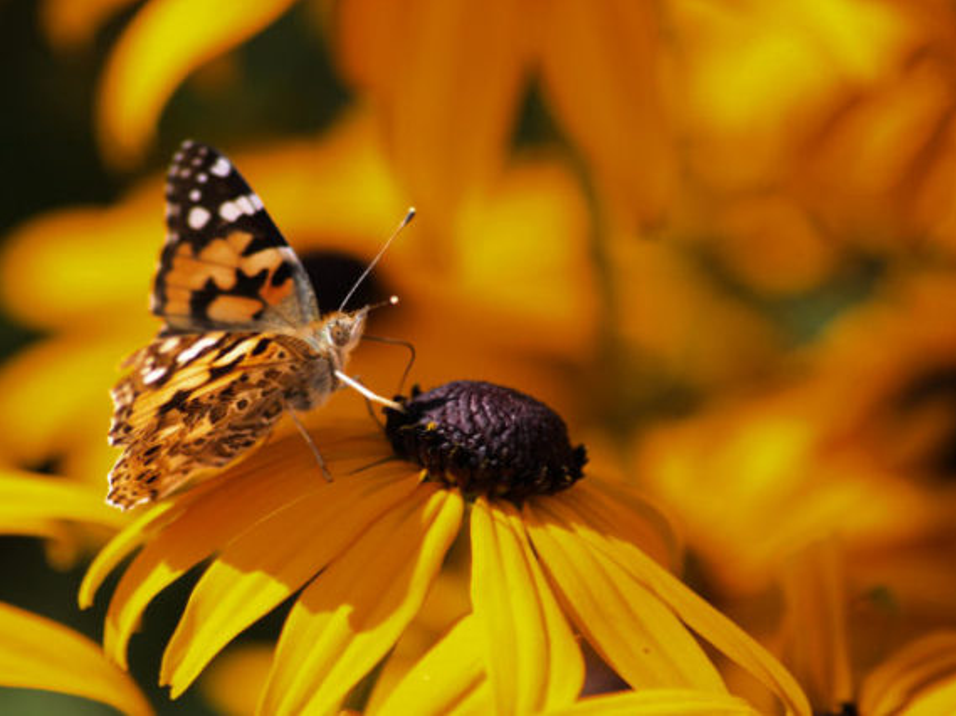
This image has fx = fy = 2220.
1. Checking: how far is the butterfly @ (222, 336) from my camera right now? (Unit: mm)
174 millimeters
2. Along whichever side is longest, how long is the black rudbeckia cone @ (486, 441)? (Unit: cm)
1.6 centimeters
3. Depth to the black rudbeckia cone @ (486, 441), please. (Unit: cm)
16.7 centimeters
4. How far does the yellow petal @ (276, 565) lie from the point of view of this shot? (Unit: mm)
160 millimeters
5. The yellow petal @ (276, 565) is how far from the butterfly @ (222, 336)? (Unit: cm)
2.3 centimeters
